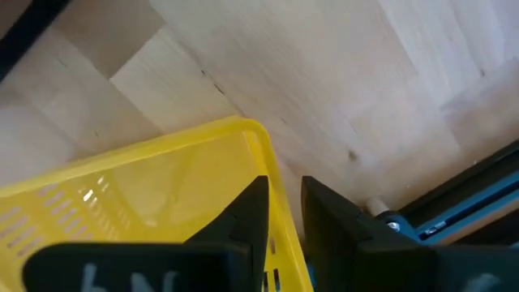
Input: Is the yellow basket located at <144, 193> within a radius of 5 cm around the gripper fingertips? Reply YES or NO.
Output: NO
